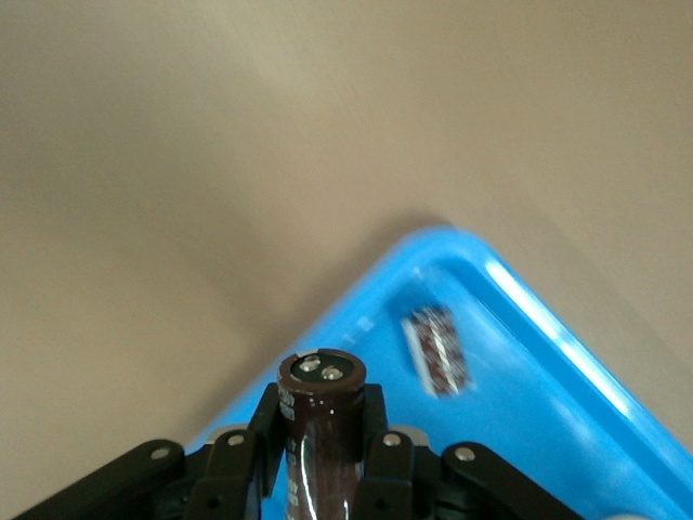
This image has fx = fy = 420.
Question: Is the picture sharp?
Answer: No, it looks soft and somewhat blurry, especially in the background.

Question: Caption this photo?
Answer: Gripper holding a cylinder by a blue tray

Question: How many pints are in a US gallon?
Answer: Eight pints

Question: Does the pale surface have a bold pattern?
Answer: No, it looks plain beige, with only soft shadows across it.

Question: Which one is more distant from the lens: the tray floor @ x=541, y=433 or the dark brown capacitor @ x=323, y=407?
Answer: That's the tray floor.

